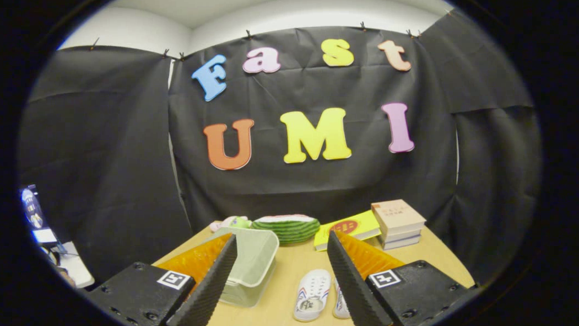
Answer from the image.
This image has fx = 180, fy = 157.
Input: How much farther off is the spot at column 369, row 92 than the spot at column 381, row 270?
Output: 782 millimeters
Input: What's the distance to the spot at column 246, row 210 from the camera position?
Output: 1005 millimeters
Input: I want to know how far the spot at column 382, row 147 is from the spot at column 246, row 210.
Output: 886 millimeters
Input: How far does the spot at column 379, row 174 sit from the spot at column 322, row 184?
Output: 329 millimeters
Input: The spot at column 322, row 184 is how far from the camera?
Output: 945 millimeters
